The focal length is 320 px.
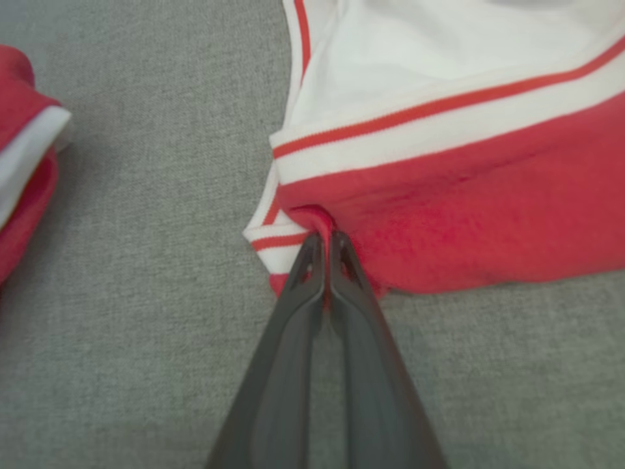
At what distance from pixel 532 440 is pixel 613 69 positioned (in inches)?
4.16

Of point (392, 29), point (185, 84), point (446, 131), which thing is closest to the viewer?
point (446, 131)

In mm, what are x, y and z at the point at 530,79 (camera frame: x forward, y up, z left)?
(86, 44, -62)

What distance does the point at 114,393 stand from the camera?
10.6 centimetres

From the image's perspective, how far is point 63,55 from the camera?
158 millimetres

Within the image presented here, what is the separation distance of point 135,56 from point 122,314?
0.114 m

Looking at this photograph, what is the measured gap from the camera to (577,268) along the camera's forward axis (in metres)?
0.084

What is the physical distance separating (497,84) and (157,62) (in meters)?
0.135

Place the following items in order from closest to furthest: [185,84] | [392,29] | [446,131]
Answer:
[446,131], [392,29], [185,84]

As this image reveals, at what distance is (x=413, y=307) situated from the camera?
9.3 cm

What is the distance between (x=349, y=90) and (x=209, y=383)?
10.4 centimetres

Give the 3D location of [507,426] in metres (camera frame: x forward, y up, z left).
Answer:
(0.083, -0.051, -0.052)

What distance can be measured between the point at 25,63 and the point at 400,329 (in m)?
0.151

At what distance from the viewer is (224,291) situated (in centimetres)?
10.5

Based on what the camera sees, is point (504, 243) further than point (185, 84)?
No

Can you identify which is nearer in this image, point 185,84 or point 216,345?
point 216,345

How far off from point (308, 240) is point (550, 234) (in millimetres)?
66

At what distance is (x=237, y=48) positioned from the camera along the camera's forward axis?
0.129m

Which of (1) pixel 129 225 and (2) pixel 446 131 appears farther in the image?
(1) pixel 129 225

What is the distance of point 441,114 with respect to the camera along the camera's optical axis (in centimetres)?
8.6

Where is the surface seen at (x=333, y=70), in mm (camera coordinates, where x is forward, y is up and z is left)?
(108, 57, -7)

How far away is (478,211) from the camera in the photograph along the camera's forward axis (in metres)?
0.089

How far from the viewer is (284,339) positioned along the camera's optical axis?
0.067 meters
